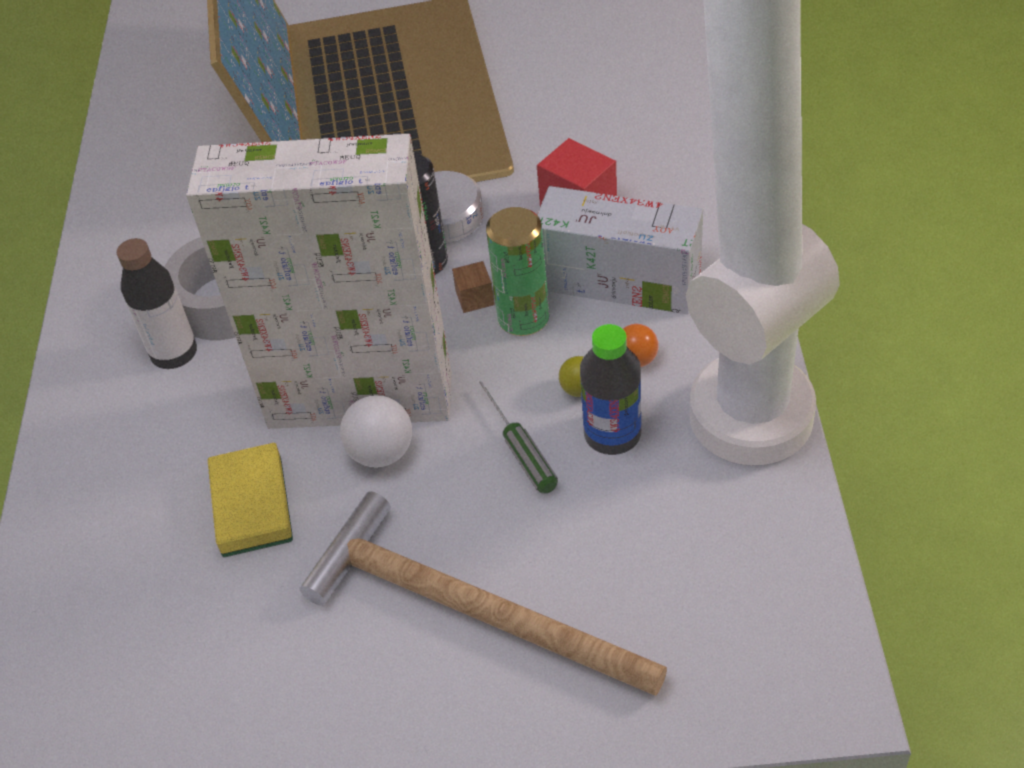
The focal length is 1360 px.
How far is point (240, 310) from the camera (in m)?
1.192
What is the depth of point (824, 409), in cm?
209.5
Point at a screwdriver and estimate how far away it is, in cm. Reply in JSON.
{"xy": [527, 453], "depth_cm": 125.2}
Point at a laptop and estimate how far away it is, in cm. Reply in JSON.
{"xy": [365, 79], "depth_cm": 164.3}
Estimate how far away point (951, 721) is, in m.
1.755
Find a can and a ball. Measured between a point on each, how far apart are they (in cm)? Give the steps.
Can: pixel (518, 270), depth ~ 129.7 cm
Ball: pixel (642, 342), depth ~ 130.4 cm
Difference in the image plane ~ 13.7 cm
Depth difference = 130.4 - 129.7 = 0.7 cm
Total distance = sqrt(difference in the image plane**2 + depth difference**2) = sqrt(13.7**2 + 0.7**2) = 13.7 cm
